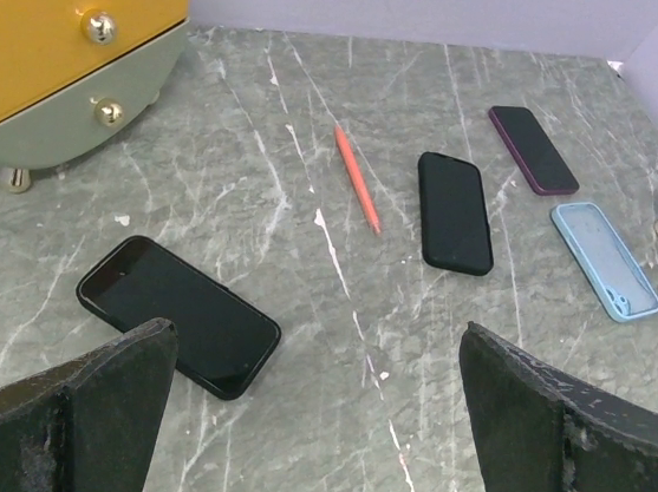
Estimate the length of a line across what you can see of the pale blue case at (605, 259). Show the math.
Actual size: about 15.6 cm
Edge pixels: (572, 203), (641, 318)
Apparent size = sqrt((641 - 572)^2 + (318 - 203)^2) = 134 px
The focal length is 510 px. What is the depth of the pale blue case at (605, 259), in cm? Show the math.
Distance = focal length * actual size / apparent size = 510 * 15.6 / 134 = 59.4 cm
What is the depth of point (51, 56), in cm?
34.2
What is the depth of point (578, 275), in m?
0.568
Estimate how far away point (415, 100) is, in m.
0.641
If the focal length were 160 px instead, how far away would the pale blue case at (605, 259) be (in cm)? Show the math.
Distance = focal length * actual size / apparent size = 160 * 15.6 / 134 = 18.6 cm
